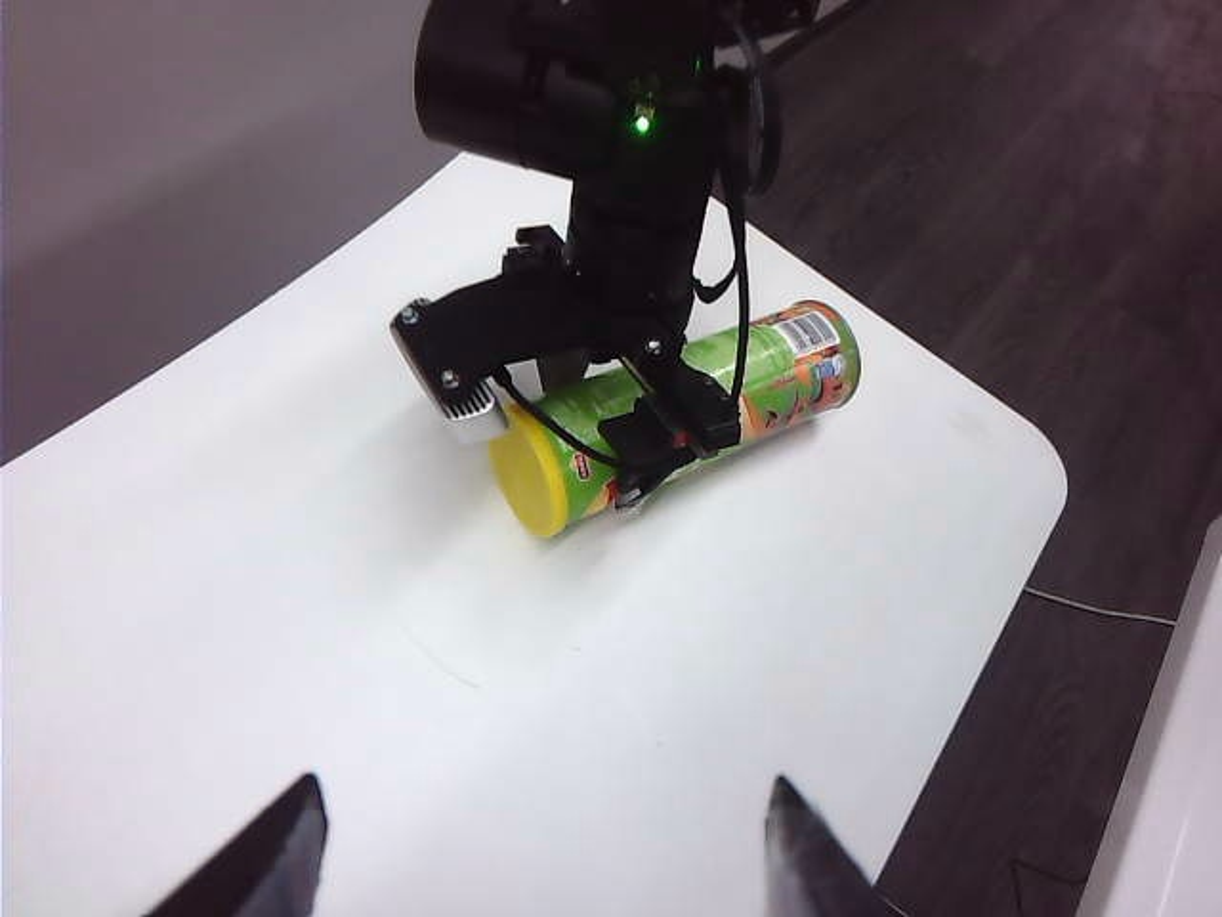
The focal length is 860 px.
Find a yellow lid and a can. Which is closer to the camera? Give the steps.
Yellow lid: pixel (524, 457), depth ≈ 41.0 cm
Can: pixel (804, 362), depth ≈ 47.3 cm
Compare the depths: 41.0 < 47.3
Closer: yellow lid
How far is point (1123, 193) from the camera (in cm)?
187.6
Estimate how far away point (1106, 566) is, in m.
1.346
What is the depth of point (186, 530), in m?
0.413
